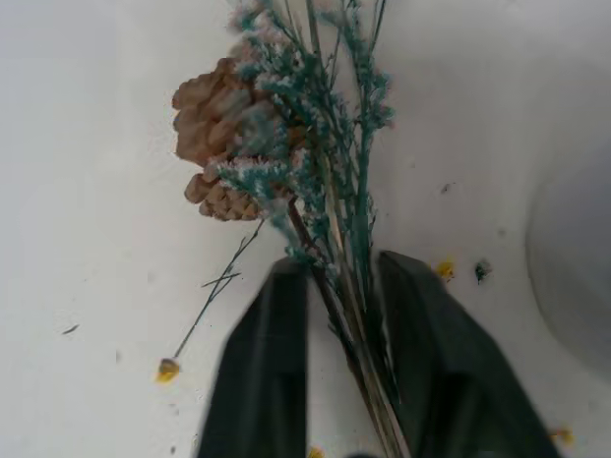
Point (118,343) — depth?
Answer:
11.8cm
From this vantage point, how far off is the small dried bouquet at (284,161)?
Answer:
9.3cm
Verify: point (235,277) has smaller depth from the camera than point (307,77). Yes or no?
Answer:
No
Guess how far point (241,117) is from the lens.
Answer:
9.4cm
